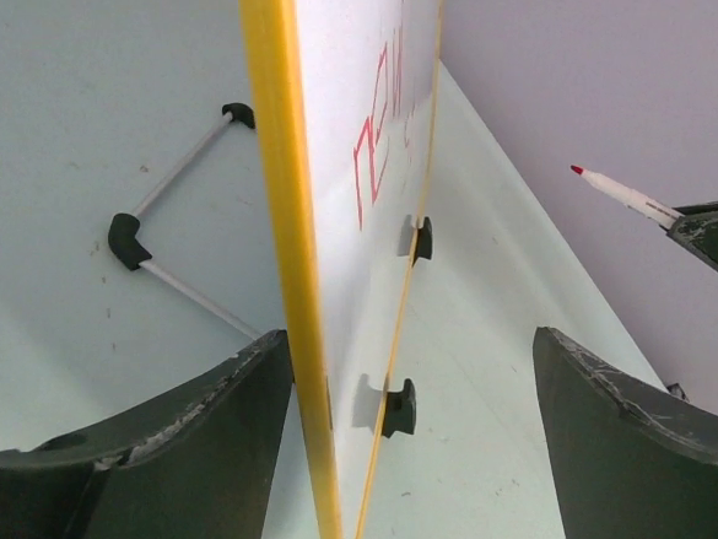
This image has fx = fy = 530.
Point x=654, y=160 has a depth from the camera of 68.0 cm.
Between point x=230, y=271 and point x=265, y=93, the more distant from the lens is point x=230, y=271.
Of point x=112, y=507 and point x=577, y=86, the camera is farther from point x=577, y=86.
